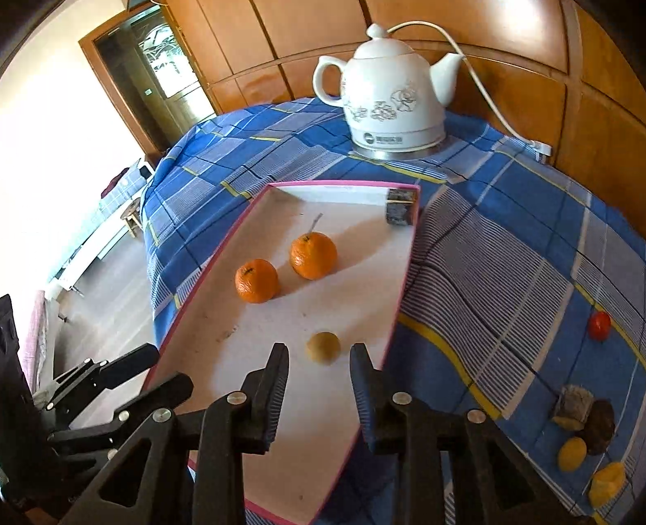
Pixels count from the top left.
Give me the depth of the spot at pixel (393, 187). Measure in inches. 9.4
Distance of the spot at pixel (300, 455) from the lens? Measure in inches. 5.3
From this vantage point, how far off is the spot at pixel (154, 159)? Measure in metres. 1.944
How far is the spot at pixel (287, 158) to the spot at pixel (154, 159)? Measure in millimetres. 2397
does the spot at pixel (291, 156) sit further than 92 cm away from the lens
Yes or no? no
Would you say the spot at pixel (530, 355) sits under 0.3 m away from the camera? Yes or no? yes
